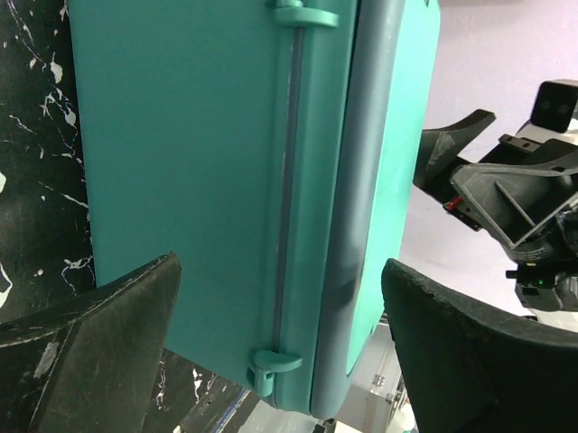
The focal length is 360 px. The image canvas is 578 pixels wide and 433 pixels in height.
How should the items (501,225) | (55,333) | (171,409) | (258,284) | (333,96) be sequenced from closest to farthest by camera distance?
(55,333) → (333,96) → (258,284) → (501,225) → (171,409)

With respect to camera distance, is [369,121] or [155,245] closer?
[369,121]

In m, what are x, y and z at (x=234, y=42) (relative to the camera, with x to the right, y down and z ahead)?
(-0.015, -0.056, 0.111)

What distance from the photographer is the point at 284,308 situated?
0.136m

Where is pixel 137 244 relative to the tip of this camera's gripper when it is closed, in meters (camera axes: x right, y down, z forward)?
(-0.066, -0.007, 0.015)

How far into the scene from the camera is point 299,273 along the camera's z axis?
0.127 m

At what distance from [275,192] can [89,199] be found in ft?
0.384

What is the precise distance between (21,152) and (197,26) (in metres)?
0.108

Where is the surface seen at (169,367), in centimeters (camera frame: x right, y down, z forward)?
(-9.5, 12.5, 29.5)

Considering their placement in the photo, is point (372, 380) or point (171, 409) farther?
point (372, 380)

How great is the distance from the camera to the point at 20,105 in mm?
158

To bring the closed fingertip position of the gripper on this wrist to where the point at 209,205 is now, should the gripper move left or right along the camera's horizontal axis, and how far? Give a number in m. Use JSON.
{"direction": "left", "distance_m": 0.026}

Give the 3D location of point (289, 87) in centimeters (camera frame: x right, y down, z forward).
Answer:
(0.2, -3.9, 10.6)

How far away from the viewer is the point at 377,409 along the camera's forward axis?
831mm

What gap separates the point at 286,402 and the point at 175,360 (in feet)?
0.602

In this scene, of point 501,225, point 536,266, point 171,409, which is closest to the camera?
point 501,225

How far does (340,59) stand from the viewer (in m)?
0.099

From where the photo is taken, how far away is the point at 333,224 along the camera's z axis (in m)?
0.113

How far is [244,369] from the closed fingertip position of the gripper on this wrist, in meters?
0.050

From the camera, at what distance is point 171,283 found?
140mm

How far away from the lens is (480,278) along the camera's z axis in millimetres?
791

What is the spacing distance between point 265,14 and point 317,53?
21 millimetres

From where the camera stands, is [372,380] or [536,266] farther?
[372,380]

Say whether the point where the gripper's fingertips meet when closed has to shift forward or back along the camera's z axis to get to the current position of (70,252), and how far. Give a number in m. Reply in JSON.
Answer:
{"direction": "forward", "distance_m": 0.045}

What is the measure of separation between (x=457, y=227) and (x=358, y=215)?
0.768 meters

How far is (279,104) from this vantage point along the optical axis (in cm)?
10.9

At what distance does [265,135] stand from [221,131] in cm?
1.8
